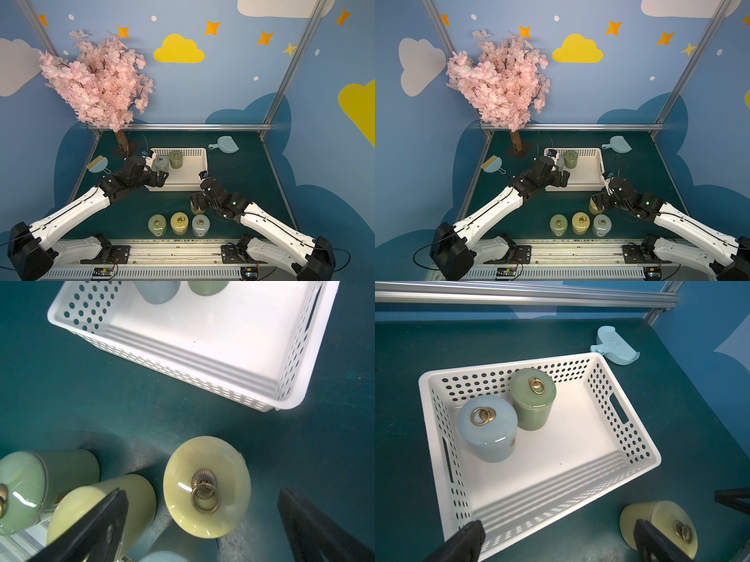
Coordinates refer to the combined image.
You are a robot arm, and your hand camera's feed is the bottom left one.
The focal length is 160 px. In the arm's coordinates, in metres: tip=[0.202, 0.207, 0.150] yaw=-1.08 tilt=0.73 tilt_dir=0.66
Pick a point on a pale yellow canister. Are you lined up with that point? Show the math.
Pale yellow canister: pixel (205, 487)
Where the gripper would land if lowered straight down: (208, 487)
Offset right in the picture ≈ -0.002 m
Offset up in the picture ≈ 0.001 m
Picture right, in the arm's axes = (cos(yaw), sin(yaw)) = (cos(-1.08), sin(-1.08)) = (0.471, -0.882)
Picture up, in the arm's axes = (-sin(yaw), cos(yaw)) = (0.882, 0.471)
Move = offset right × picture right + offset up × picture up = -0.002 × (0.471, -0.882) + 0.001 × (0.882, 0.471) = (0.000, 0.002) m
Goal = tip + move = (0.202, 0.207) + (0.000, 0.002) = (0.202, 0.209) m
Distance to move = √(0.000² + 0.002²) = 0.002 m
Lined up (within 0.02 m)? 0.002 < 0.02, so yes
